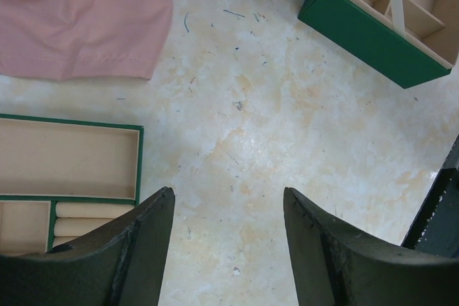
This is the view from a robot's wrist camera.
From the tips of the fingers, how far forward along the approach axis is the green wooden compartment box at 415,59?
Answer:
20.5 centimetres from the fingertips.
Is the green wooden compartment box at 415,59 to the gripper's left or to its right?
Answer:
Looks like right.
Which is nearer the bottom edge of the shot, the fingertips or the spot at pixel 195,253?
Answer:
The spot at pixel 195,253 is nearer the bottom of the shot than the fingertips.
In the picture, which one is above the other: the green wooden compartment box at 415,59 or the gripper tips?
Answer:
The green wooden compartment box at 415,59 appears above the gripper tips in the picture.
